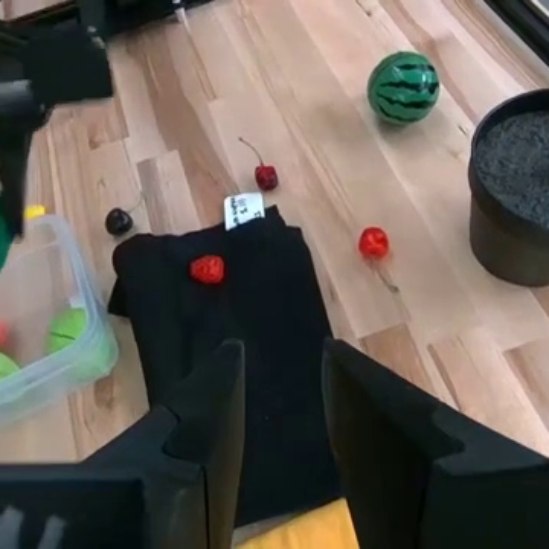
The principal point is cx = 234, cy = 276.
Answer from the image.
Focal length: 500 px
Please provide the camera-relative position of the small watermelon as an (x, y, z) triple in cm, using the convention x right, y up, z forward.
[13.8, 16.4, 42.1]
Write the position of the red berry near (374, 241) relative to the camera as x, y, z, in cm, using the axes x right, y up, z forward.
[10.3, 2.6, 39.0]
